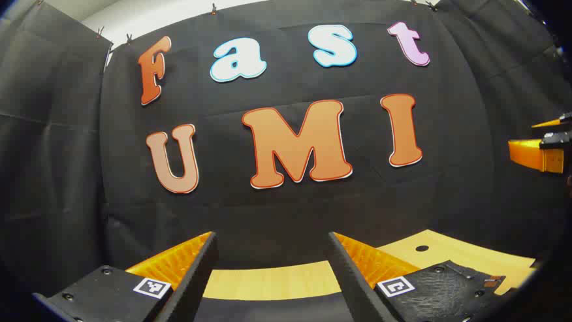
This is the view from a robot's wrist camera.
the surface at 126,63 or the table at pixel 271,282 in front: table at pixel 271,282
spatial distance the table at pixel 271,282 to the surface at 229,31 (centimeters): 121.5
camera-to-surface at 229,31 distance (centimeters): 79.1
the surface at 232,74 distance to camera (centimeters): 76.7
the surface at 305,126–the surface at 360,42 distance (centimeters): 49.7
